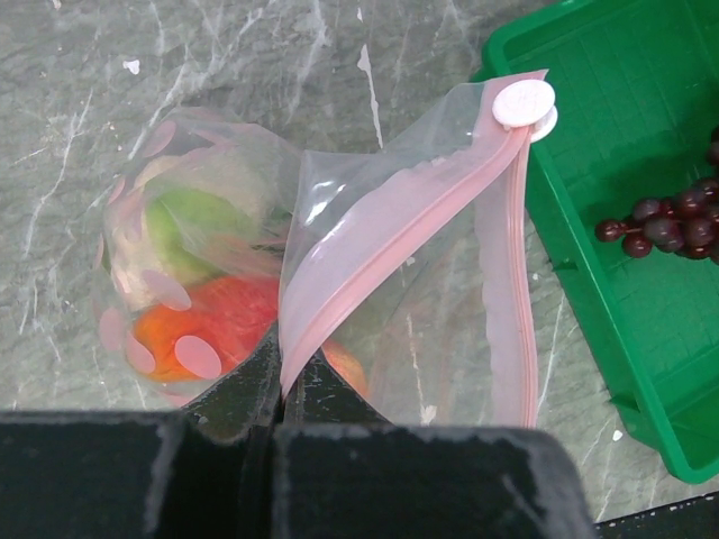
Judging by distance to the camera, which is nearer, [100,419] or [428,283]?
[100,419]

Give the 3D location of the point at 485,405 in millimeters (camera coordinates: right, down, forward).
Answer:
(104, 114, 414)

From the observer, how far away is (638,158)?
17.49 inches

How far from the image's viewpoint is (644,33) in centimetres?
44.7

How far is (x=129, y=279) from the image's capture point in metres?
0.247

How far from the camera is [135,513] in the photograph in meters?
0.029

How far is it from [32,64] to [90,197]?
10.4cm

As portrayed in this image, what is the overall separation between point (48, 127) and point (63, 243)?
8.5 cm

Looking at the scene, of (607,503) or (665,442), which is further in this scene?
(607,503)

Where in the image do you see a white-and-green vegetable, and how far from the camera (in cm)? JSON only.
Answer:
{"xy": [189, 219], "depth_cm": 25.0}

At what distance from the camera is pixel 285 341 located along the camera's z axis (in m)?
0.115

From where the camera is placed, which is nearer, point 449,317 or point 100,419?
point 100,419

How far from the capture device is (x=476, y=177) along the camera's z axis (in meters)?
0.124

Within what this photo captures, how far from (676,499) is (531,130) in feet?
1.553

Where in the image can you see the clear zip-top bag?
(369,270)

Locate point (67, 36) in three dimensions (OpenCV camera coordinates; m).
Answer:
(-0.213, -0.171, 0.335)

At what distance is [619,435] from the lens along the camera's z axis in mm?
445

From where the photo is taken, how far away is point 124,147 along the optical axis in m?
0.345

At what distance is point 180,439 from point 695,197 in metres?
0.441
